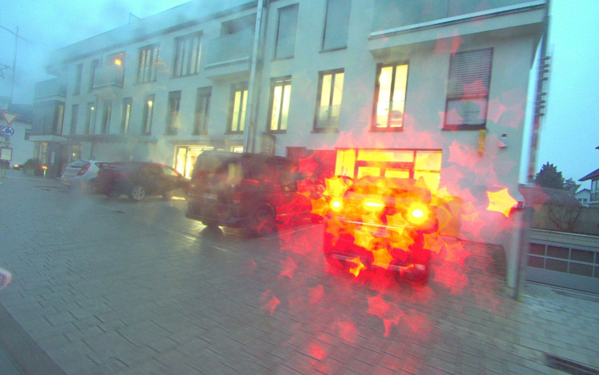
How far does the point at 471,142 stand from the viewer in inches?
379

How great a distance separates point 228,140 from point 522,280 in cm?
1297

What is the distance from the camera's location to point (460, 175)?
32.0 ft

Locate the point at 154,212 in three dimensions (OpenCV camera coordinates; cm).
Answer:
(-473, 50, 997)

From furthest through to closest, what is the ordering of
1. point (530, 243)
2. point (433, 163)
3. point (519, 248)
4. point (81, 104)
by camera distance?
point (81, 104) → point (433, 163) → point (519, 248) → point (530, 243)

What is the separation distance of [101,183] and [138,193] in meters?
1.27

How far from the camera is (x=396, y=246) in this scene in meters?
4.79

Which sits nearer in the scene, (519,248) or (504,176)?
(519,248)

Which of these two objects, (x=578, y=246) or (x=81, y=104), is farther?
(x=81, y=104)

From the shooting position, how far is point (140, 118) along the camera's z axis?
1939 cm

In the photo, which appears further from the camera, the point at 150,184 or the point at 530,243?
the point at 150,184

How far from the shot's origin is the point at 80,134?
2356 cm

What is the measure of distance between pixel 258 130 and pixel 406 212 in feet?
34.8

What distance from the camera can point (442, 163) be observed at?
395 inches

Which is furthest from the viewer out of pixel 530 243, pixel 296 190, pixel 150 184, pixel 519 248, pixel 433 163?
pixel 150 184

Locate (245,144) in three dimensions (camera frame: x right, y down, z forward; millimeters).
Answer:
(-2521, -2250, 13932)

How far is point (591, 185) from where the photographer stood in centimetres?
2951

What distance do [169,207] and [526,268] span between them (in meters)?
10.5

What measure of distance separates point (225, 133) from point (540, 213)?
22940mm

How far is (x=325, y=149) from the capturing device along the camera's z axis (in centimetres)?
1230

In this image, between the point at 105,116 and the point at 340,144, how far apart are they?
18.9 metres

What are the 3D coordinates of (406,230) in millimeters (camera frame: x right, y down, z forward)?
(1623, 506, 4706)

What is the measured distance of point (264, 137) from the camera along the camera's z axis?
13025mm
